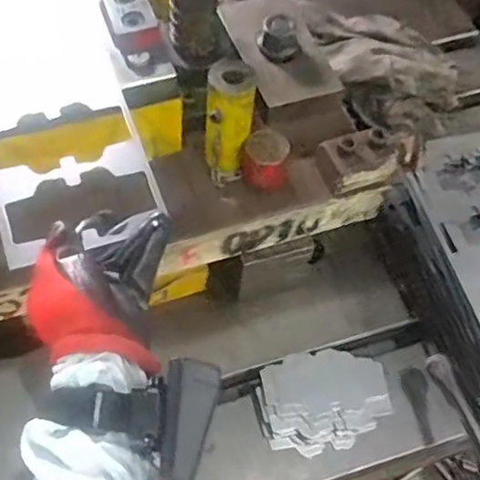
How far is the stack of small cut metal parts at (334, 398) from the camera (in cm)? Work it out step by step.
Edge pixels: (259, 406), (393, 406)
Real size ≈ 13.0 cm
Apparent size = 393 - 259 = 134 px
Focal length ≈ 610 px
Distance = focal length × real size / apparent size = 610 × 13.0 / 134 = 59.2 cm
